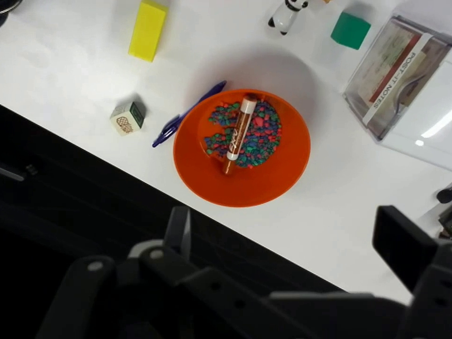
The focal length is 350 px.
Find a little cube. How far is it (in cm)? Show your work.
Position in the image: (128, 118)
Opposite edges: (112, 124), (143, 111)
Size in pixels = √((143 − 112)² + (124 − 111)²) = 34 px
True size ≈ 4.6 cm
Depth = focal length × true size ÷ size in pixels = 350 × 4.6 ÷ 34 = 47.4 cm
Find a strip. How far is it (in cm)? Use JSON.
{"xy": [398, 75], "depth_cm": 35.1}
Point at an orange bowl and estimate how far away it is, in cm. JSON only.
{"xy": [240, 191], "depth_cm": 50.5}
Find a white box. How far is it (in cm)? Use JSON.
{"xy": [438, 104], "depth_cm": 32.8}
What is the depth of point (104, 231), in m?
1.563
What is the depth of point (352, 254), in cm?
65.2
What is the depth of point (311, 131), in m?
0.498
